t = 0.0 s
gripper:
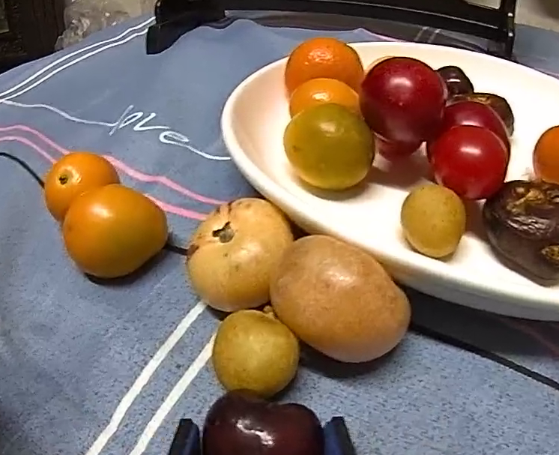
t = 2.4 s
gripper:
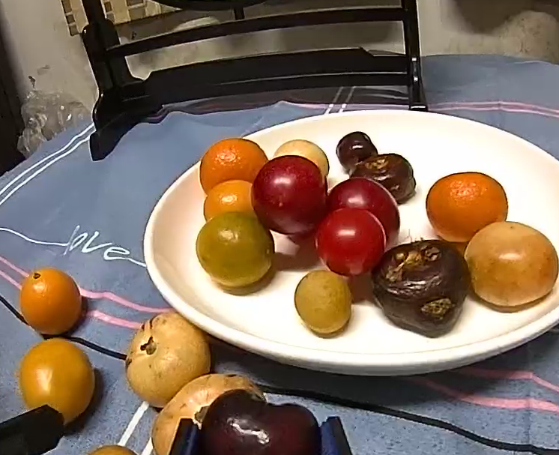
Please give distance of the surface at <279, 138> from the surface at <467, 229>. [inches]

6.8 inches.

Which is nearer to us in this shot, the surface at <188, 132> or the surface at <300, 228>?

The surface at <300, 228>.

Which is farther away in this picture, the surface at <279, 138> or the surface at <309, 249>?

The surface at <279, 138>.

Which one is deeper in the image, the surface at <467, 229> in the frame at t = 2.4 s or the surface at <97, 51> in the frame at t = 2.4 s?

The surface at <97, 51> in the frame at t = 2.4 s.

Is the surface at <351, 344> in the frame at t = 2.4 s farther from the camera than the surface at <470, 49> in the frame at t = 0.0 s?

No.

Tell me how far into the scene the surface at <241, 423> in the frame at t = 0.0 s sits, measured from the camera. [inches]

4.2 inches.

